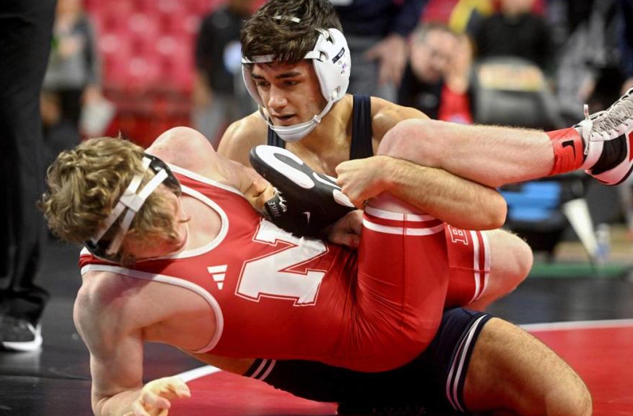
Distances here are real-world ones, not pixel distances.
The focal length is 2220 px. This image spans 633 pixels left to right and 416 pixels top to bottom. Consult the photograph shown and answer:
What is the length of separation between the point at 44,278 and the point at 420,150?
7.19m

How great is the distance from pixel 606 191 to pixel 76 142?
425 centimetres

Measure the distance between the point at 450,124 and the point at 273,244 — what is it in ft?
1.84

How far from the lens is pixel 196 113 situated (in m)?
21.6

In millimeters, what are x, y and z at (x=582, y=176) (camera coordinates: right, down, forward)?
(1824, -217, 15252)

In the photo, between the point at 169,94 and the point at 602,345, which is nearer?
the point at 602,345

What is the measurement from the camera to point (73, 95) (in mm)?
19471

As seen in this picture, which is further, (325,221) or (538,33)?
(538,33)

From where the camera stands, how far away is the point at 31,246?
835cm

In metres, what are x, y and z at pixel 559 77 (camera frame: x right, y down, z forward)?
(2.53, -1.36, 23.19)

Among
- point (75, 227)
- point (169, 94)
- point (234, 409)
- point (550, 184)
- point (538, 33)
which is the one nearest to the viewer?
point (75, 227)

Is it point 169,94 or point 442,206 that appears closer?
point 442,206

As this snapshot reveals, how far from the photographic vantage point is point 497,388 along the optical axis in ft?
19.4

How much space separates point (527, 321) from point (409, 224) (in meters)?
4.34

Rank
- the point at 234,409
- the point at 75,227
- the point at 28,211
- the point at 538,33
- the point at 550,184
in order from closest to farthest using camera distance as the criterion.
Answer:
1. the point at 75,227
2. the point at 234,409
3. the point at 28,211
4. the point at 550,184
5. the point at 538,33

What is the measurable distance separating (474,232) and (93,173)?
1660 mm

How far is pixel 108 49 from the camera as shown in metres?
24.3

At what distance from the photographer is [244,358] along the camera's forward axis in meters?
6.16

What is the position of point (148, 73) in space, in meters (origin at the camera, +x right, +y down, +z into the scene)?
(-1.84, -1.47, 24.25)

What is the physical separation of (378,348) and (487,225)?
43 centimetres

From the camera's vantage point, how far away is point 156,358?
26.4 feet

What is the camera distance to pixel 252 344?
570 cm

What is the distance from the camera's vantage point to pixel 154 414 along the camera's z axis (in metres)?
5.24
